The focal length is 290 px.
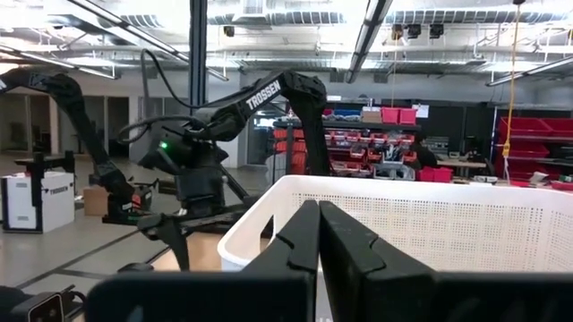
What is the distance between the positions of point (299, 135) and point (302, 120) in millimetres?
2062

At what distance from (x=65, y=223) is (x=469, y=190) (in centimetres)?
383.6

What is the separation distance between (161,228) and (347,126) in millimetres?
2090

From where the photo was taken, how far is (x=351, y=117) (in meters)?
2.37

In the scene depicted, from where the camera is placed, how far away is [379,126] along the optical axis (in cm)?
225.5

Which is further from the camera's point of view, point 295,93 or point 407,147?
point 407,147

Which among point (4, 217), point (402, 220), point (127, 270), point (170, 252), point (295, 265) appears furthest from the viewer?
point (4, 217)

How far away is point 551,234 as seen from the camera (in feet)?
1.21

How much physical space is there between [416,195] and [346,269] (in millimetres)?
377

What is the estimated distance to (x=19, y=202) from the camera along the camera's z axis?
2.86m

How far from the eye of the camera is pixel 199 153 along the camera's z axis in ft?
1.50

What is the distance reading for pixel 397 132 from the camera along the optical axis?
2254mm

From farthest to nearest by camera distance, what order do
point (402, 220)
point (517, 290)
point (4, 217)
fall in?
point (4, 217) > point (402, 220) > point (517, 290)

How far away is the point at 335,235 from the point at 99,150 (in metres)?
0.85

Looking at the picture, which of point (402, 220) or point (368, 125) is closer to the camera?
point (402, 220)

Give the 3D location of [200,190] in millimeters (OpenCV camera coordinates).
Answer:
(-129, 41, 433)

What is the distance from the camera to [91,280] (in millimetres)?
2110

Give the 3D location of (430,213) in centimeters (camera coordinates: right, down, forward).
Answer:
(19.9, 7.1, 40.2)

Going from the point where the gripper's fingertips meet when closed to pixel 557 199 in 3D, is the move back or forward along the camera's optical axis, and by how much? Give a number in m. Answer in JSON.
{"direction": "forward", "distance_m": 0.258}

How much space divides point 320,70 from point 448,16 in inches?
79.32

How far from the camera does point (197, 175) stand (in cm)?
43.8

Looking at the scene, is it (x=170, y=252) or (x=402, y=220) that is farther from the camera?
(x=170, y=252)

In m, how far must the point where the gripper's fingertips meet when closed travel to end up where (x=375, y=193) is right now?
0.33

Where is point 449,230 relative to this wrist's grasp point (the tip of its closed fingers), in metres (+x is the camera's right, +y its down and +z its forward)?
(0.214, 0.075, 0.289)

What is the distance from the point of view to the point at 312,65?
4.82 metres

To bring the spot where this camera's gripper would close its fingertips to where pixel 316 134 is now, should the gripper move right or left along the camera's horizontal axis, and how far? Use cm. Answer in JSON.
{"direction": "right", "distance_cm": 5.6}

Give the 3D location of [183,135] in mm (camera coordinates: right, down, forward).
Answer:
(-160, -42, 446)
